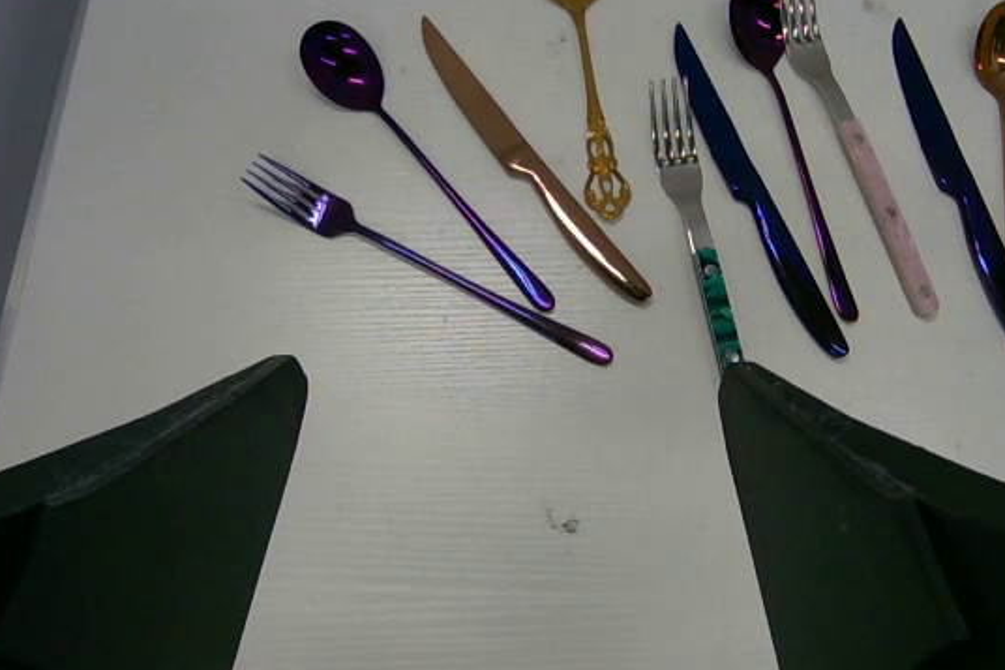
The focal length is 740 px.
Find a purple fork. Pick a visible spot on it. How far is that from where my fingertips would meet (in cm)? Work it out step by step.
Where the fingertips would meet: at (510, 375), depth: about 14.9 cm
Purple fork: at (323, 213), depth: about 38.9 cm
Ahead = object depth - fingertip depth = 38.9 - 14.9 = 24.0 cm
Right of the fingertips: about -10.8 cm
Down from the fingertips: about -5.9 cm
Distance = sqrt(ahead^2 + right^2 + down^2) = sqrt(24.0^2 + (-10.8)^2 + (-5.9)^2) = 27.0 cm
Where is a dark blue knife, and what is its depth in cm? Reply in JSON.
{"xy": [947, 166], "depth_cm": 40.6}
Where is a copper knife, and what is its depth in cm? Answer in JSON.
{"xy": [501, 137], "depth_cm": 40.8}
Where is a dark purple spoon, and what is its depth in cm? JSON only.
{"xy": [756, 25], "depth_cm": 41.6}
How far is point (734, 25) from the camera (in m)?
0.418
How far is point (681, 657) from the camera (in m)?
0.330
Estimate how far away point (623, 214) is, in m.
0.398
